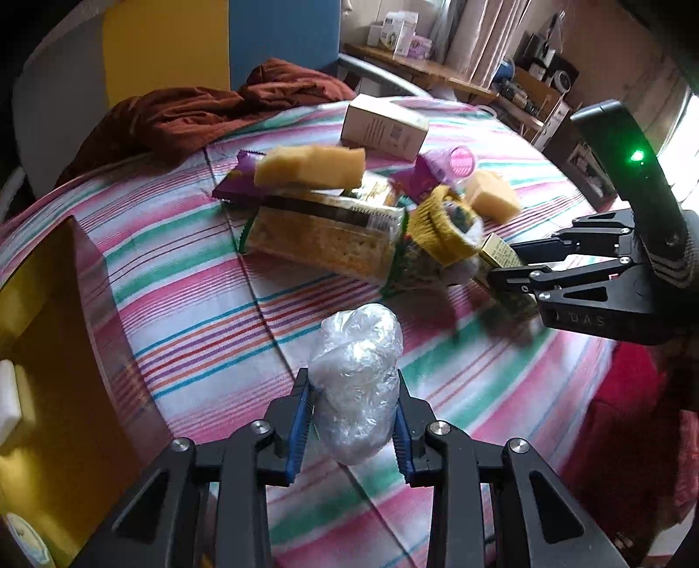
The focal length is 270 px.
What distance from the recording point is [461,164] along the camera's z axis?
21.1cm

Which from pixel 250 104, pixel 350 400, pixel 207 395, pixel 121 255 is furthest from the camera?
pixel 250 104

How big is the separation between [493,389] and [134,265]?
28.3cm

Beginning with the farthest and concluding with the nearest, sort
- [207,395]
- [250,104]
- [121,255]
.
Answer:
[250,104]
[121,255]
[207,395]

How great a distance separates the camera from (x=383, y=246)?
0.158 m

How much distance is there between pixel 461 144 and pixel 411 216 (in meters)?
0.305

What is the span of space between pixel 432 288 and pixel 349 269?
58 millimetres

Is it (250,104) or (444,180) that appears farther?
(250,104)

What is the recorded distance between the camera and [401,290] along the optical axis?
0.190 m

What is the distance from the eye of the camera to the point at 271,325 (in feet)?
0.517

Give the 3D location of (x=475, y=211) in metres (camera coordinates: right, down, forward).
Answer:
(0.143, -0.106, 0.264)

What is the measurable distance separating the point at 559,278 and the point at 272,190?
19.2 centimetres

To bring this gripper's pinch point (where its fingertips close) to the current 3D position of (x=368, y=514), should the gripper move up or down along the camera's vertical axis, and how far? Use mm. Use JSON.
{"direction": "down", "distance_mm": 80}

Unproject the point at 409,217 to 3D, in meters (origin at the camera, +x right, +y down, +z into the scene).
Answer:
(0.044, -0.063, 0.180)

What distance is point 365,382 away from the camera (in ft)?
0.314

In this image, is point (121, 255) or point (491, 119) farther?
point (491, 119)

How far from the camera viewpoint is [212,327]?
14.9 centimetres

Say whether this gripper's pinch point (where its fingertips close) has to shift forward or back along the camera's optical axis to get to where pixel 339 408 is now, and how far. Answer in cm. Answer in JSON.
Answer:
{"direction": "back", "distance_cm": 3.8}

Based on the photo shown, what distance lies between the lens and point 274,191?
6.68 inches

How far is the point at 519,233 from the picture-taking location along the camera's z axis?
0.875ft

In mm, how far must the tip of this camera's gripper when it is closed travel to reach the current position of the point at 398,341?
36

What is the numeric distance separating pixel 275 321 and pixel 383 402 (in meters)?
0.092

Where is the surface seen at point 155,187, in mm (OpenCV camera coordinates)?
(-192, -119, 197)

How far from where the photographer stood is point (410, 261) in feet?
0.543

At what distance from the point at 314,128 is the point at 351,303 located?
255 millimetres

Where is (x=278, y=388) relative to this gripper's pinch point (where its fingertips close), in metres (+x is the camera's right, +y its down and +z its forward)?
(-0.038, 0.011, 0.011)
